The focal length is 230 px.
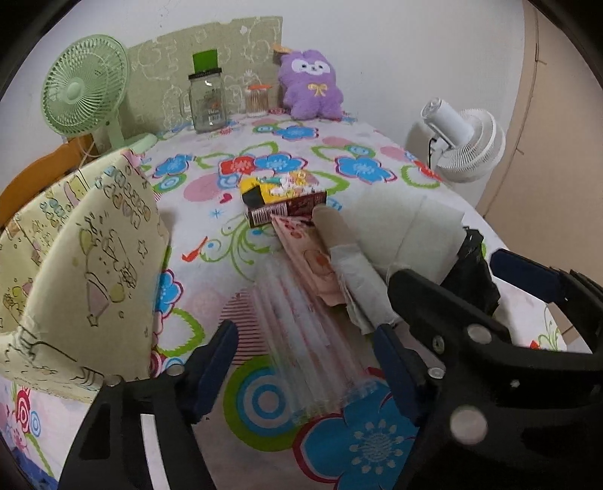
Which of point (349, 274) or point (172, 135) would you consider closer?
point (349, 274)

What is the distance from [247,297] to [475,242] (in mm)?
173

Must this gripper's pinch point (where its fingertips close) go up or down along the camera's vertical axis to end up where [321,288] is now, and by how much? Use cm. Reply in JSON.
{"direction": "up", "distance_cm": 1.9}

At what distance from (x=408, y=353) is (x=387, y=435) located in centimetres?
6.6

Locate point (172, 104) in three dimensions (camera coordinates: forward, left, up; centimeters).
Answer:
(42.2, 33.9, 40.9)

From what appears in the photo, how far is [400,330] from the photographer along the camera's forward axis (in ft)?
0.457

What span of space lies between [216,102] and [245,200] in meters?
0.340

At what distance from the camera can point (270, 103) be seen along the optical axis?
1.650 feet

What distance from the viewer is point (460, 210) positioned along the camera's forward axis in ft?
0.767

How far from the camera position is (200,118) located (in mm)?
372

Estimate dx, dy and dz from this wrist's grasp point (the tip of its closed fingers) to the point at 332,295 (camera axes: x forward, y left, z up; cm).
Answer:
(0.7, -1.7, 1.5)

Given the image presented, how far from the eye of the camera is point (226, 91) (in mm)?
447

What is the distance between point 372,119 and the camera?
1.985 ft

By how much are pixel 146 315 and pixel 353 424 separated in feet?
0.465

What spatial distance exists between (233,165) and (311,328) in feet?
0.811

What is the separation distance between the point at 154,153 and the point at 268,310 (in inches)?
16.68

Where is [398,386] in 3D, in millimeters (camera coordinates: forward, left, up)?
(69, -34, -44)

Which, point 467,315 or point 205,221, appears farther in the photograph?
point 205,221

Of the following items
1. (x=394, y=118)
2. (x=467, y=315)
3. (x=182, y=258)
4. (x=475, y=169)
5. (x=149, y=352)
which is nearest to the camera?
(x=467, y=315)

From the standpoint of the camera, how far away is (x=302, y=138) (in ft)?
1.150

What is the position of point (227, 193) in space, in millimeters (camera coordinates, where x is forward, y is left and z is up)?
(237, 84, 76)

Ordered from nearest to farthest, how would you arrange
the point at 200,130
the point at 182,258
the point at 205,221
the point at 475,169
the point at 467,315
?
the point at 467,315 → the point at 182,258 → the point at 205,221 → the point at 200,130 → the point at 475,169

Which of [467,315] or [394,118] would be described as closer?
[467,315]

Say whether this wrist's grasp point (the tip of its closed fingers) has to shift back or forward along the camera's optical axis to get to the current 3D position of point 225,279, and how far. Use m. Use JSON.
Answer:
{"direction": "forward", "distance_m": 0.034}

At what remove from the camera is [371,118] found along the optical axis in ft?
1.975

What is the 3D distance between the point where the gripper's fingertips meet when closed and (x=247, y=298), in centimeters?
4.6

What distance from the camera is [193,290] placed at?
0.516ft
